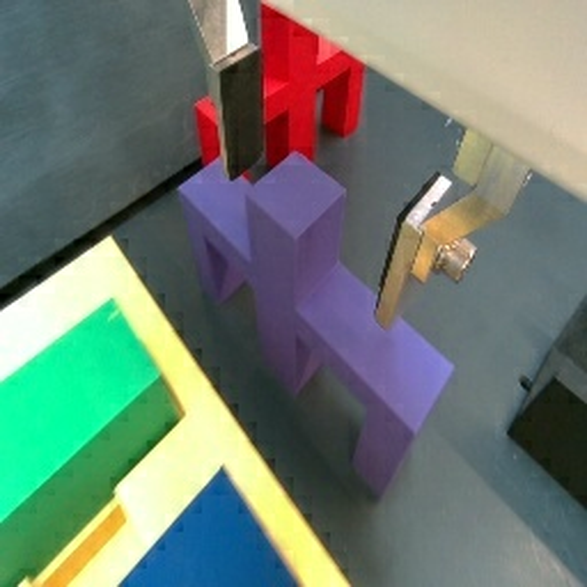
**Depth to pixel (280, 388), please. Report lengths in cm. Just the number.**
21.8

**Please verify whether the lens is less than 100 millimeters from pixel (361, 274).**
no

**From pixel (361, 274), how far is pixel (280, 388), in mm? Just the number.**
90

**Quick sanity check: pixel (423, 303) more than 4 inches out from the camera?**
yes

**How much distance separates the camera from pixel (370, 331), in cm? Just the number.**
15.6

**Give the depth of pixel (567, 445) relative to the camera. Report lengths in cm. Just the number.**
17.7

